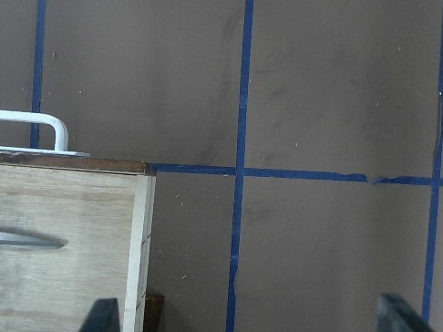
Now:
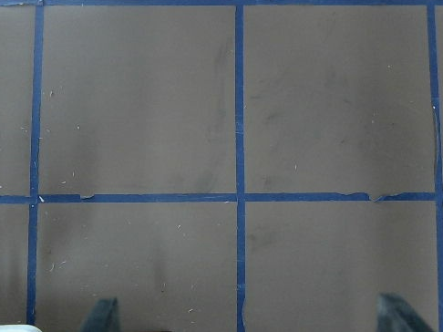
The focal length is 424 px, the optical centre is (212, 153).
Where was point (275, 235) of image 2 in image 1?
[271, 211]
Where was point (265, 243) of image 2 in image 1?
[261, 217]
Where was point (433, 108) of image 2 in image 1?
[439, 93]
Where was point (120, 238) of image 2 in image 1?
hidden
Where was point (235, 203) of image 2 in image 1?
[234, 177]
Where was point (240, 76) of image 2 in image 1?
[247, 48]
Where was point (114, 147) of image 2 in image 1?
[116, 113]
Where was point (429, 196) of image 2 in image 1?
[426, 181]
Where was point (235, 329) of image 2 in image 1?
[226, 297]
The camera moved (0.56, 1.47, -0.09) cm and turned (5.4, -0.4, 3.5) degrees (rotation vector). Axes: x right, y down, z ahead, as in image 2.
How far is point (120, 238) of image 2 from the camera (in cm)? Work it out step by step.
Match in image 1: hidden, so can't triangulate
Depth by eye ≈ 49.6 cm
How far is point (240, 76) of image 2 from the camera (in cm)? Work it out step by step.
Match in image 1: (247, 48)
Lens distortion: small
With the camera's turn undone = (247, 48) rotated by (-5.4, 0.4, -3.5) degrees = (244, 88)
Shift in y = 88 − 76 = 12 px
Pixels from centre = 88 − 153 = -65 px
Depth = (focal length × move down − pixels from centre × move ahead) / shift = (424 × 1.47 − (-65) × (-0.09)) / 12 = (623.28 − 5.85) / 12 = 617.43 / 12 = 51.5 cm
